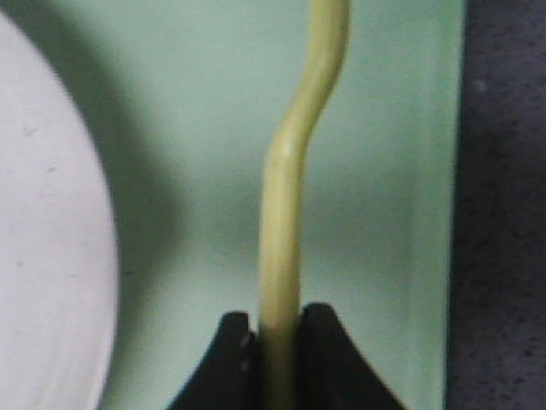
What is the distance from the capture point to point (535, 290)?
213 mm

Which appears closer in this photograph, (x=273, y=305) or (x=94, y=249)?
(x=273, y=305)

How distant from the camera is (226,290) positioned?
21.0 centimetres

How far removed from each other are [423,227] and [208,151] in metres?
0.070

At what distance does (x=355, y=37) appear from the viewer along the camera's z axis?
21.0 centimetres

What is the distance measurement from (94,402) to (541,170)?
0.487 feet

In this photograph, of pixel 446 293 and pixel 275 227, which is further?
pixel 446 293

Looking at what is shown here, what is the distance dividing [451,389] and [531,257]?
0.048m

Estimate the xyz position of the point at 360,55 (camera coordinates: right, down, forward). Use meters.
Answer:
(0.027, -0.046, 0.210)

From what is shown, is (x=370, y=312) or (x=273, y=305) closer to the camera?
(x=273, y=305)

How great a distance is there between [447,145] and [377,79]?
0.098ft

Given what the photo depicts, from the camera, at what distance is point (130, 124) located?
0.689 ft

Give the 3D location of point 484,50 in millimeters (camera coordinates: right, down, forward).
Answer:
(67, -49, 213)

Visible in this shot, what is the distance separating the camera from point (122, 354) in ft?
0.692

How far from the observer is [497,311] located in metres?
0.213

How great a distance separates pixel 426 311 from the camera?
0.205 metres

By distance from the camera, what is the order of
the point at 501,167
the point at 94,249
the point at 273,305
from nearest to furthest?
the point at 273,305
the point at 94,249
the point at 501,167

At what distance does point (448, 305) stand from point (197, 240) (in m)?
0.080

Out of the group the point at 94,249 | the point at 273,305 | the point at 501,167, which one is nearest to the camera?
the point at 273,305

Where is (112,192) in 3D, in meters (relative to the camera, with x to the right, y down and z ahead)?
(-0.050, -0.004, 0.211)

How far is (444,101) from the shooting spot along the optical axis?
203 millimetres

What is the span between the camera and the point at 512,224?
213 millimetres

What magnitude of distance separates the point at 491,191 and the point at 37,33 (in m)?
0.149
